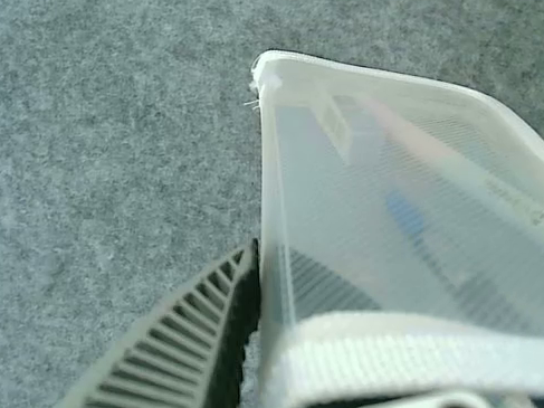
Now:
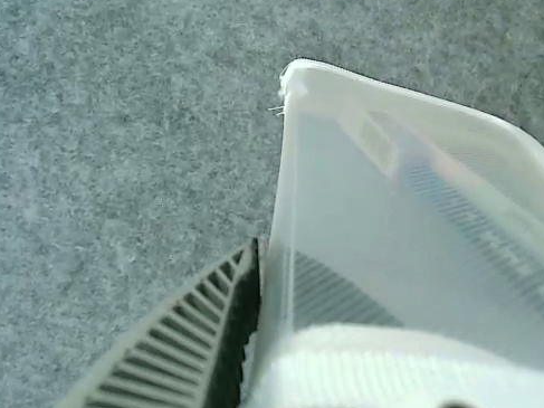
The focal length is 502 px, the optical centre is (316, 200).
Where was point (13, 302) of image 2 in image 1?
[0, 307]
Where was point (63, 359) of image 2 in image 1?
[53, 358]
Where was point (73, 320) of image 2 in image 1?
[59, 320]
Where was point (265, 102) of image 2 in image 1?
[228, 92]
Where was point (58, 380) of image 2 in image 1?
[50, 379]
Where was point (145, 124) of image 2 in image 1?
[112, 124]
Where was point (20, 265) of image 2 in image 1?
[3, 271]
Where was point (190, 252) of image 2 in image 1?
[167, 245]
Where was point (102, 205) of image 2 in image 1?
[77, 206]
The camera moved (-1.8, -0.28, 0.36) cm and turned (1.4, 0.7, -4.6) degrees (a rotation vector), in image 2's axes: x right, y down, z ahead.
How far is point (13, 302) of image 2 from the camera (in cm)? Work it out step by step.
In image 1: (0, 307)
Lens distortion: small
Without the rotation = (0, 307) rotated by (-1.4, -0.7, 4.6) degrees = (-18, 294)
Parallax in x = -18 - 13 = -31 px
Pixels from centre = -18 - 316 = -334 px
Depth = (focal length · move right - pixels from centre · move ahead) / parallax = (502 · (-1.8) - (-334) · 0.36) / (-31) = (-903.6 - (-120.24)) / (-31) = -783.36 / (-31) = 25.3 cm
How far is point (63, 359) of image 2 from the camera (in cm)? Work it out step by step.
In image 1: (53, 358)
Lens distortion: small
Without the rotation = (53, 358) rotated by (-1.4, -0.7, 4.6) degrees = (31, 350)
Parallax in x = 31 - 63 = -32 px
Pixels from centre = 31 - 316 = -285 px
Depth = (focal length · move right - pixels from centre · move ahead) / parallax = (502 · (-1.8) - (-285) · 0.36) / (-32) = (-903.6 - (-102.6)) / (-32) = -801 / (-32) = 25.0 cm
